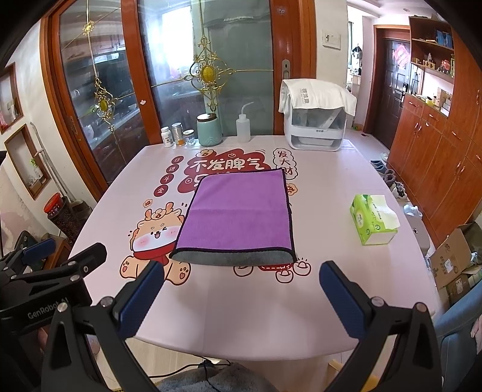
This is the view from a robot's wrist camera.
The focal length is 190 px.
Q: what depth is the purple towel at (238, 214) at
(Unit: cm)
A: 50.2
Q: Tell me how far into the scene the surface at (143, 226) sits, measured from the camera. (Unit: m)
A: 0.501
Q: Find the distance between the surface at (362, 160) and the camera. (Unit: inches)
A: 27.0
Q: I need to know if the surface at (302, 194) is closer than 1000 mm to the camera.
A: yep
